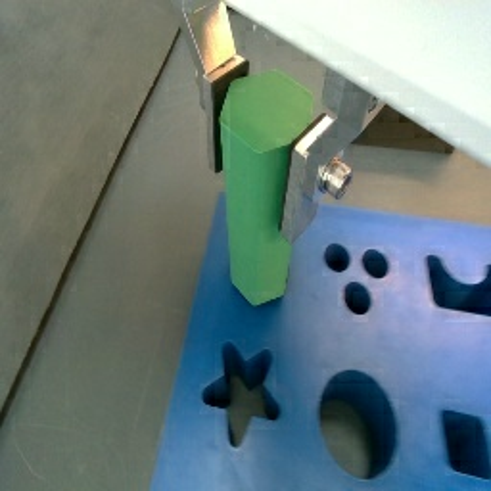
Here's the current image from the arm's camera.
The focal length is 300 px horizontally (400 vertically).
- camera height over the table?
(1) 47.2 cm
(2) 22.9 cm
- 2
